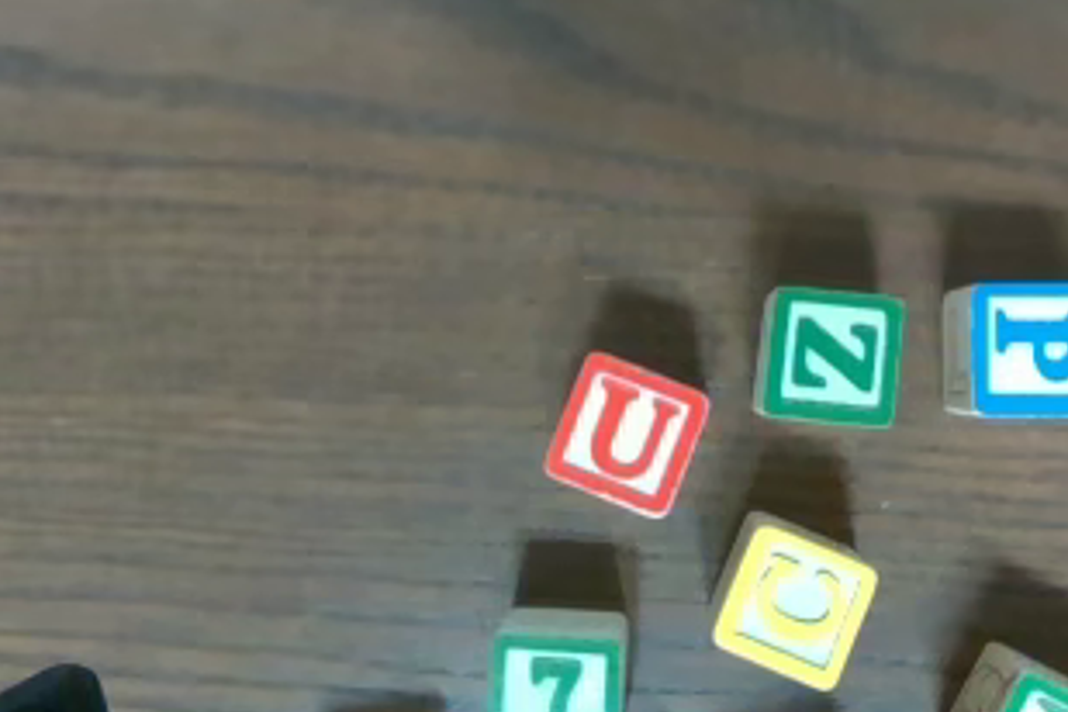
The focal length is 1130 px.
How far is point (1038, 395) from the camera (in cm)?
25.4
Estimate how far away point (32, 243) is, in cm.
29.2
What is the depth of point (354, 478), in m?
0.287
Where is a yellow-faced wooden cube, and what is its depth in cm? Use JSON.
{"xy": [796, 589], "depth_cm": 25.4}
